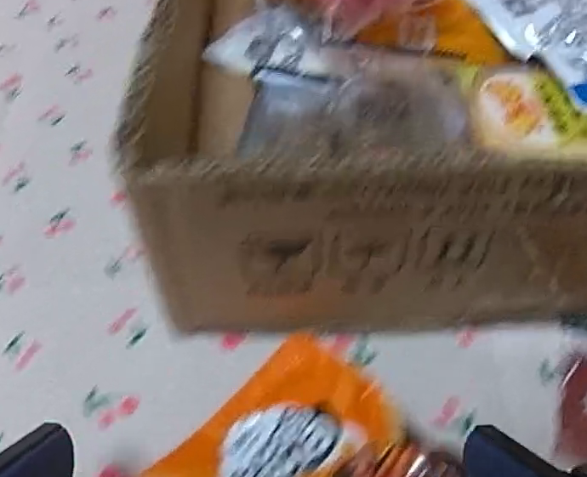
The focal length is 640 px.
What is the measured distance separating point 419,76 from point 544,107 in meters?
0.051

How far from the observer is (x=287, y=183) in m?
0.148

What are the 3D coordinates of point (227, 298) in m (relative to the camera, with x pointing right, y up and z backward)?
(-0.019, -0.018, -0.186)

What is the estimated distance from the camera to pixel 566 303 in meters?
0.198

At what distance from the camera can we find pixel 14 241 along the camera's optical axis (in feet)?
0.756

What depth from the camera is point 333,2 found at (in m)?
0.237

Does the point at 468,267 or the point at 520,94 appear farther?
the point at 520,94

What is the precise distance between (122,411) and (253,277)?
62 millimetres

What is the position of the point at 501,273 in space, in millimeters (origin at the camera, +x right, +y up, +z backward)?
(62, -10, -183)

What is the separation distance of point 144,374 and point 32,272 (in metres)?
0.063

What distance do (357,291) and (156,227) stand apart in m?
0.063

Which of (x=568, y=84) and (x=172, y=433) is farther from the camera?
(x=568, y=84)

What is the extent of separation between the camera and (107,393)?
192mm

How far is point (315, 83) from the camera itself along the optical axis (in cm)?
23.4

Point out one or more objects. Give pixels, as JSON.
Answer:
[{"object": "orange snack packet", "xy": [276, 459]}]

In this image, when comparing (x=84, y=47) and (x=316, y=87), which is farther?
(x=84, y=47)

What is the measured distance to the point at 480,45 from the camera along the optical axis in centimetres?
26.1

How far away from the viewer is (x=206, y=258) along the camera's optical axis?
0.170 metres
